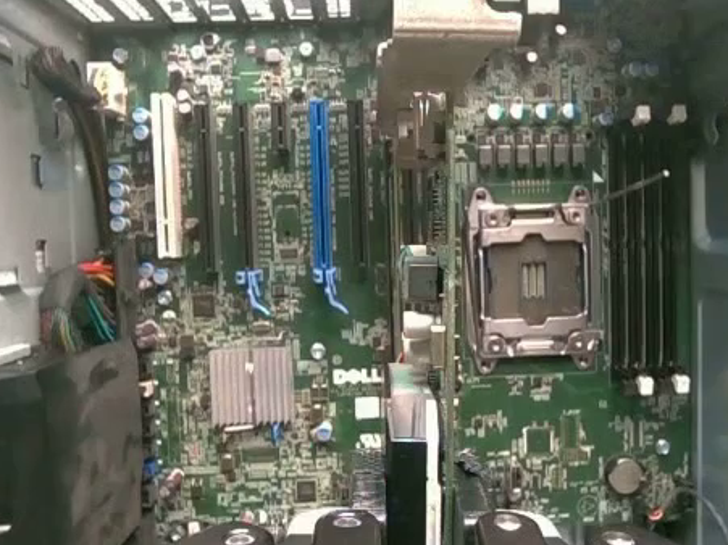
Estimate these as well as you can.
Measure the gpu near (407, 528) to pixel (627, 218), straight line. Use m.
0.279 m.

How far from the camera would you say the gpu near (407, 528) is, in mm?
122 mm.

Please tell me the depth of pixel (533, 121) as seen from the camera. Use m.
0.348 m.

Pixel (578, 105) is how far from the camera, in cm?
34.9 cm.

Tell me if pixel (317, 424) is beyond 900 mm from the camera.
No.

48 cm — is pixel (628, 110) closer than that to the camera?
Yes.

